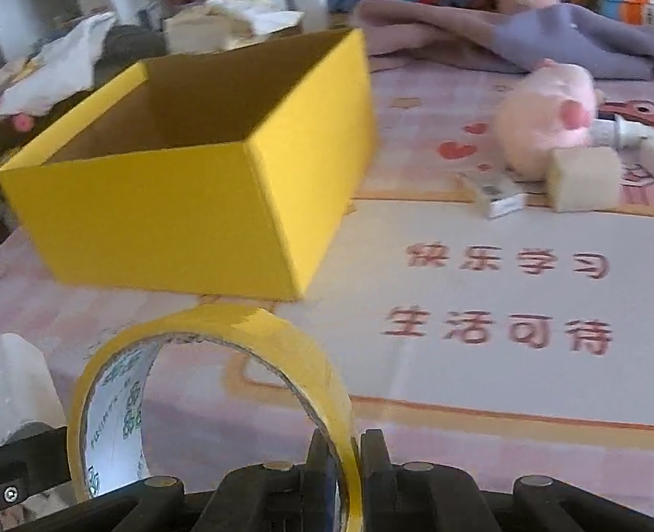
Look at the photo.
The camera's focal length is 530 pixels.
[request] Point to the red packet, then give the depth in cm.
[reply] not in the image
[request] Does the photo show a tape roll?
[reply] yep
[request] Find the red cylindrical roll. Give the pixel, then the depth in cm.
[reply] not in this picture
[request] What depth does the camera see pixel x=506, y=169 at in cm? Number only.
[reply] 43
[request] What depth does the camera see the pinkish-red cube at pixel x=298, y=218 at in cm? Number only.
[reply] not in frame
